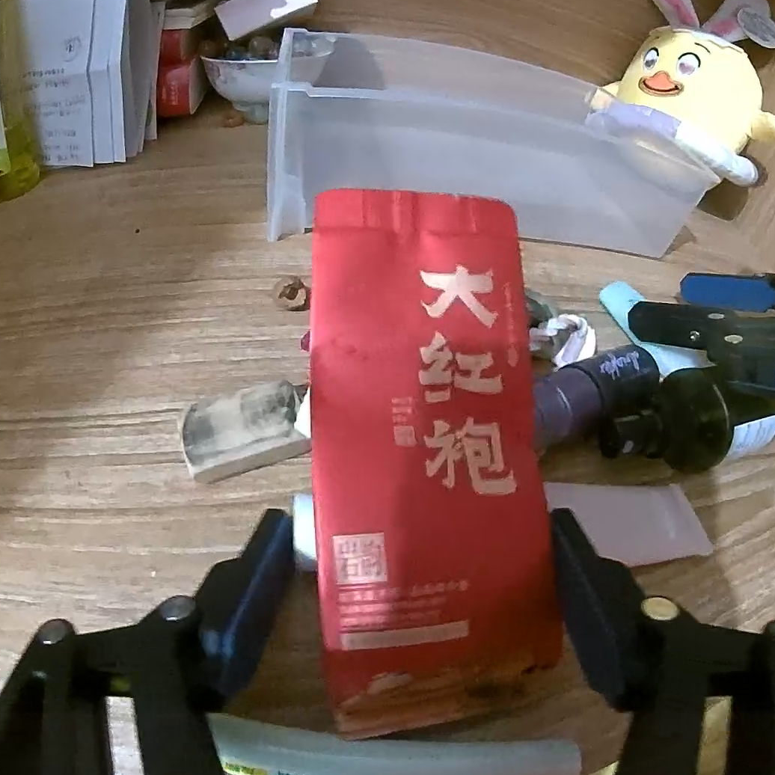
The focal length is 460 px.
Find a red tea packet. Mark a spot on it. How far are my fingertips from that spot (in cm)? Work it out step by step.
Where the fingertips would meet: at (418, 520), depth ≈ 13.1 cm
Red tea packet: at (424, 434), depth ≈ 10.3 cm
Ahead = object depth − fingertip depth = 10.3 − 13.1 = -2.8 cm
Right of the fingertips ≈ 0.1 cm
Down from the fingertips ≈ -2.7 cm
Total distance = √(ahead² + right² + down²) = √((-2.8)² + 0.1² + (-2.7)²) = 3.9 cm
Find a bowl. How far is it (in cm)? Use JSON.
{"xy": [241, 78], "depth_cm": 25.3}
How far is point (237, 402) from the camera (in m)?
0.13
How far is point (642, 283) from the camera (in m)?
0.25
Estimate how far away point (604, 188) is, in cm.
21.8
